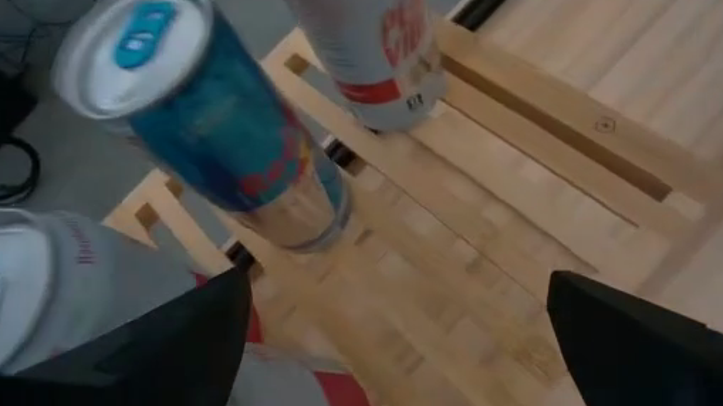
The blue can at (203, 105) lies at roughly 135 millimeters from the camera.
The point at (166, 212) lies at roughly 285 millimeters from the camera.
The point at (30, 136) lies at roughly 1879 millimeters from the camera.
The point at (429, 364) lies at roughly 204 millimeters from the camera.
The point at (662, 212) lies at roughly 201 millimeters from the camera.
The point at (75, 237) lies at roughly 142 millimeters from the camera.
